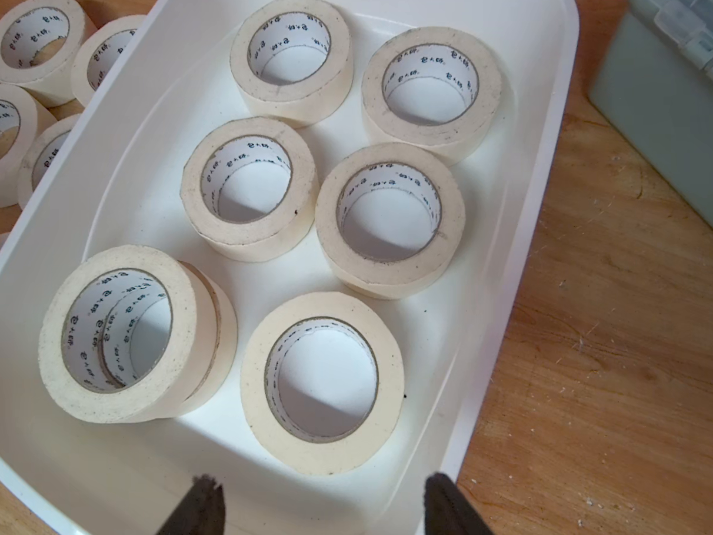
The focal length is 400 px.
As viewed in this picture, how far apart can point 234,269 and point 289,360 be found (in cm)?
9.1

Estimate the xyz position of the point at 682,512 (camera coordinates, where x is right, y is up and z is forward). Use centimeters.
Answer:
(21.3, -15.1, 28.1)

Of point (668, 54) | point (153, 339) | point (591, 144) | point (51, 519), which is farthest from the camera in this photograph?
point (591, 144)

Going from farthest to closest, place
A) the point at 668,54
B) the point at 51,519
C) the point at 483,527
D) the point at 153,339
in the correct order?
1. the point at 153,339
2. the point at 668,54
3. the point at 51,519
4. the point at 483,527

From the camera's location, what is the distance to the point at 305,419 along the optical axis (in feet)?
0.986

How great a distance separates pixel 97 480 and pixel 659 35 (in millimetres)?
461

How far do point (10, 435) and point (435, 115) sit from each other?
0.409 m

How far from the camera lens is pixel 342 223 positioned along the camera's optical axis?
1.084ft

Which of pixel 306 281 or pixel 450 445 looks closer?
pixel 450 445

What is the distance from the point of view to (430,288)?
0.328m

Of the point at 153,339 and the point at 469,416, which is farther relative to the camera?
the point at 153,339

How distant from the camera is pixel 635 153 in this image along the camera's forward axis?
1.194 feet

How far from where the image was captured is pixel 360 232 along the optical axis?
1.147ft

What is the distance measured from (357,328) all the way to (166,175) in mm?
240

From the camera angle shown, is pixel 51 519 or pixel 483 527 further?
pixel 51 519

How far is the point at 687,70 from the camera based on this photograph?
0.901 feet

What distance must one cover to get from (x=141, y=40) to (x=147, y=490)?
0.335m

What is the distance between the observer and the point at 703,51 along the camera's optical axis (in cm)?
25.4

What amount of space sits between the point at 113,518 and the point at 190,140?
0.999ft

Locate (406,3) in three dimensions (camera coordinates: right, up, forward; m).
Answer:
(0.045, 0.232, 0.381)

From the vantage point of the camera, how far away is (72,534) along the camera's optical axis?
0.665 ft

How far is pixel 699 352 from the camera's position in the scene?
31.2 cm

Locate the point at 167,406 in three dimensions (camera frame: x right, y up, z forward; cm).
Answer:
(-12.9, -8.8, 25.6)
